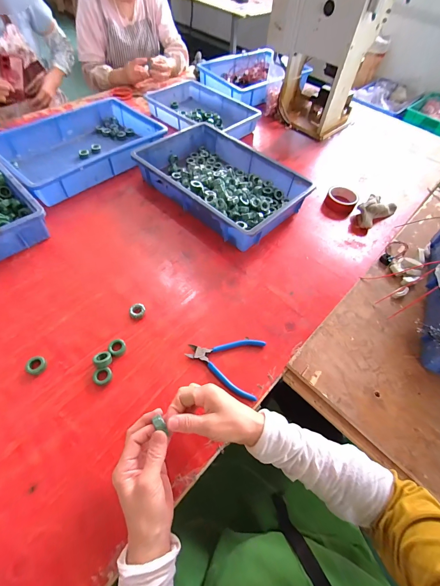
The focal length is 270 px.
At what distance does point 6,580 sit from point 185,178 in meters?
0.811

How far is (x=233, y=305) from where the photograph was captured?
0.583 m

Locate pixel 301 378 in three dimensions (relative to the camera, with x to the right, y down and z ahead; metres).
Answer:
(0.151, 0.156, 0.496)

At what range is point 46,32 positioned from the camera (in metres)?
1.063

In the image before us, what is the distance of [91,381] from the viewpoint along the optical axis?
1.549ft

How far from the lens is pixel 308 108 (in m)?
1.094

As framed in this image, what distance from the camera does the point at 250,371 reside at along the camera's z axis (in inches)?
19.95

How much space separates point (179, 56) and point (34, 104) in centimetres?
65.2

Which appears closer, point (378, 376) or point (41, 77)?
point (378, 376)

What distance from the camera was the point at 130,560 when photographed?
29.6cm

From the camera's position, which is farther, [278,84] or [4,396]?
[278,84]

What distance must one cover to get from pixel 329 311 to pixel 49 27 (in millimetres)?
1494

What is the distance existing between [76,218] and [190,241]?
30.1cm

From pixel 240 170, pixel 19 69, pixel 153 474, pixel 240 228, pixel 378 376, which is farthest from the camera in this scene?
pixel 19 69

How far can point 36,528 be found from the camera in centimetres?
36.3

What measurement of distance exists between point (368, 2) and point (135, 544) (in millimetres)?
1233

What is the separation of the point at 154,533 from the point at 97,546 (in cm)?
12.9

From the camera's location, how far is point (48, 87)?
3.641ft

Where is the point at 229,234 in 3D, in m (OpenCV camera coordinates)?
(0.023, -0.141, 0.647)

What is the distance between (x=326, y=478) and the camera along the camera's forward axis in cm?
34.5

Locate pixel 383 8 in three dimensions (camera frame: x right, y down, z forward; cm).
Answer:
(47.8, -83.4, 79.0)

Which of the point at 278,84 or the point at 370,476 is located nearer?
the point at 370,476

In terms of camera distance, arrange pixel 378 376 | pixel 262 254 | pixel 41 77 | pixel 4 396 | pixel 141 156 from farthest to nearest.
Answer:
pixel 41 77
pixel 141 156
pixel 262 254
pixel 378 376
pixel 4 396
